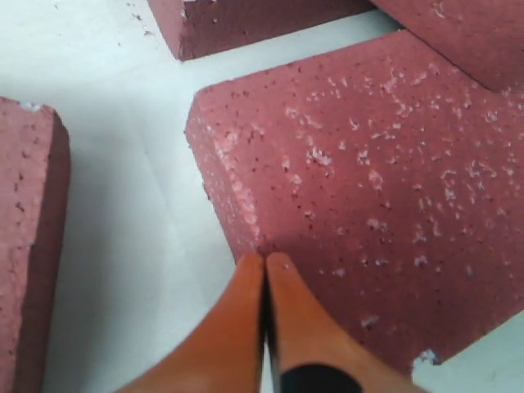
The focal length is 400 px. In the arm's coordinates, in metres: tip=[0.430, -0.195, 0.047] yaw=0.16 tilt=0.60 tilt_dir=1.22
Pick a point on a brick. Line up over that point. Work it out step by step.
Brick: pixel (363, 160)
Where the gripper would land: (222, 272)
Gap right in the image ~ 0.039 m
Gap up in the image ~ 0.042 m
Image right, in the arm's axes = (cos(yaw), sin(yaw)) = (cos(0.16), sin(0.16)) = (0.987, 0.159)
Image up, in the arm's axes = (-sin(yaw), cos(yaw)) = (-0.159, 0.987)
Move = gap right * image right + gap up * image up = 0.039 * (0.987, 0.159) + 0.042 * (-0.159, 0.987) = (0.032, 0.048) m
Target = tip + move = (0.430, -0.195) + (0.032, 0.048) = (0.462, -0.147) m
Distance to move = sqrt(0.032**2 + 0.048**2) = 0.058 m
Lined up before the move (within 0.02 m)? 0.058 >= 0.02, so no
